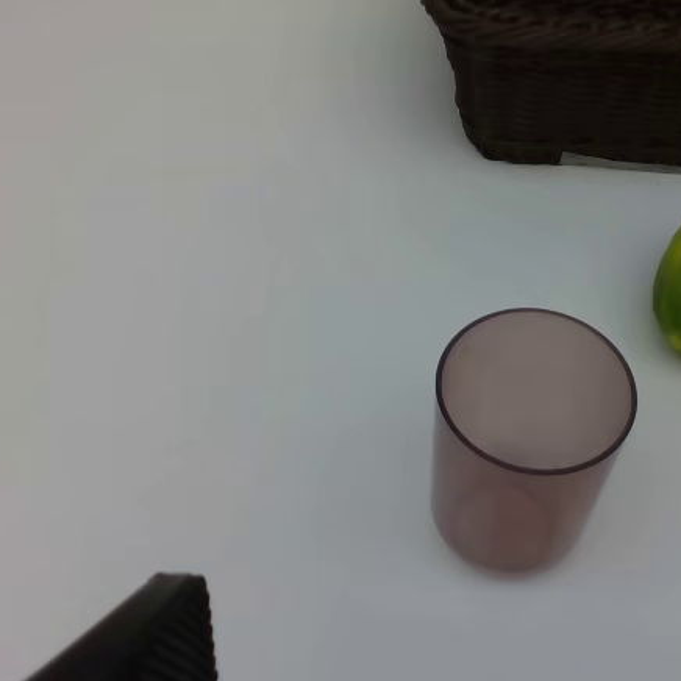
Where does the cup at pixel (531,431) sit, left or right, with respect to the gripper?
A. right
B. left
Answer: A.
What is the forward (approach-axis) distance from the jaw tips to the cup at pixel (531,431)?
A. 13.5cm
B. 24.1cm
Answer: B.
